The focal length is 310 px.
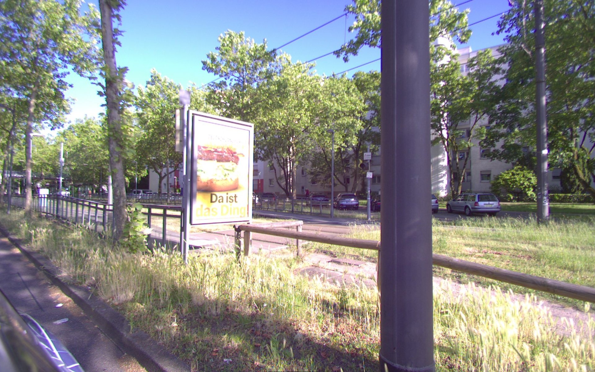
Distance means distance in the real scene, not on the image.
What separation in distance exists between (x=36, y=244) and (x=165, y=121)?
22.8m

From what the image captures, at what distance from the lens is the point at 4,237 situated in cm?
980

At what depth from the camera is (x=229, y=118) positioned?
5.92 metres

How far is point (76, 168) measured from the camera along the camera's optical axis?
65.1m

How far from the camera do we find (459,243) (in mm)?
7644

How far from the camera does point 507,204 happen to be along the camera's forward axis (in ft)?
94.0

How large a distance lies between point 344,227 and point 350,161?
1469 inches

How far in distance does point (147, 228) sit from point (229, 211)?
144 cm

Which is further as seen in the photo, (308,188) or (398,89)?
(308,188)

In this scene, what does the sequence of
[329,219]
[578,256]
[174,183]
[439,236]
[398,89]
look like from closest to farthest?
[398,89], [578,256], [439,236], [329,219], [174,183]

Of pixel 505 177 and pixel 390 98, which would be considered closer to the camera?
pixel 390 98

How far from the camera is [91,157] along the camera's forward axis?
4928cm

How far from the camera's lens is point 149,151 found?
36680mm

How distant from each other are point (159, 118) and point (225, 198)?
30023 millimetres

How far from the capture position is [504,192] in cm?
3663

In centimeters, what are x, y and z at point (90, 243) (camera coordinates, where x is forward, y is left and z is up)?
(804, 527, -147)

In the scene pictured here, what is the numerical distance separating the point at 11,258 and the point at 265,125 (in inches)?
908

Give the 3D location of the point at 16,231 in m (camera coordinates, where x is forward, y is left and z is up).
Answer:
(9.69, 8.66, -1.41)

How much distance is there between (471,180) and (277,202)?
3034cm

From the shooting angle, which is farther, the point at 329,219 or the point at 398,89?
the point at 329,219

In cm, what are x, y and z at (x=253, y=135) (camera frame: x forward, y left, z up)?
(631, 80, 99)

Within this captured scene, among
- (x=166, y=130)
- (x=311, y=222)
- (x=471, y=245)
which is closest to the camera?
(x=471, y=245)

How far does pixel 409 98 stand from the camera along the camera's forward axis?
1945 mm
